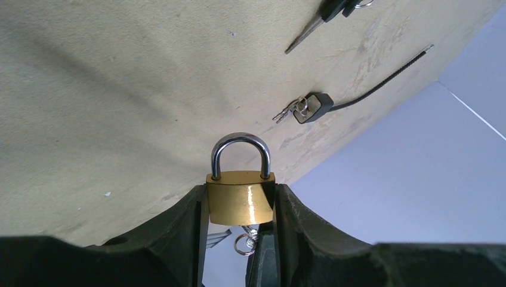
Input: How broad is the brass padlock (meters)? Roughly is fine.
Output: The estimated width of the brass padlock is 0.04 m.
Input: Work out how far the silver shackle is from the camera's viewpoint. Give it in meters. Roughly is fine.
Output: Looking through the camera, the silver shackle is about 0.12 m away.
Input: What's the camera's distance to the brass padlock (meters)? Roughly is fine.
Output: The image puts the brass padlock at a depth of 0.13 m.
Input: If I drew a straight line from the silver shackle at pixel 237,137 to the brass padlock at pixel 239,188, how long would it be (meters)? Roughly is fine.
Output: The Euclidean distance from the silver shackle at pixel 237,137 to the brass padlock at pixel 239,188 measures 0.03 m.
